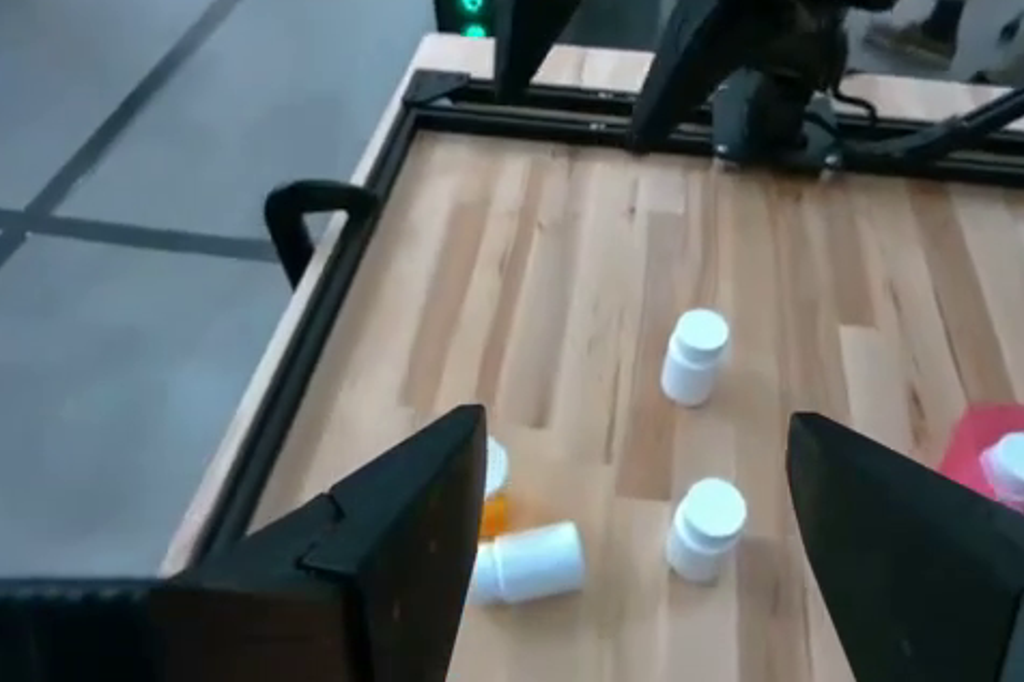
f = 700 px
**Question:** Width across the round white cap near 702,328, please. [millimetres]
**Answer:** 37

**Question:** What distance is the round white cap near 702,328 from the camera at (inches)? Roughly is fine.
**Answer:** 19

